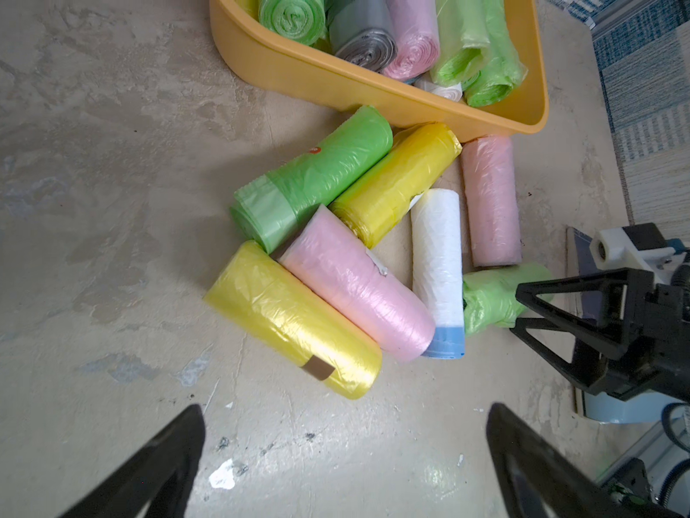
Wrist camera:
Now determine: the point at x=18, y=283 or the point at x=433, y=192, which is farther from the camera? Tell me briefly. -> Probably the point at x=433, y=192.
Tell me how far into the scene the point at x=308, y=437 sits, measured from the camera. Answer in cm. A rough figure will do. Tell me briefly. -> Estimated at 23 centimeters.
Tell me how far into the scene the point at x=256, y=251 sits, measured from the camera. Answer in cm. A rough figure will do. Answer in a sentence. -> That's 19 centimeters.
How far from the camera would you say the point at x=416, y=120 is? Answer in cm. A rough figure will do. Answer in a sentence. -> I'd estimate 27 centimeters.
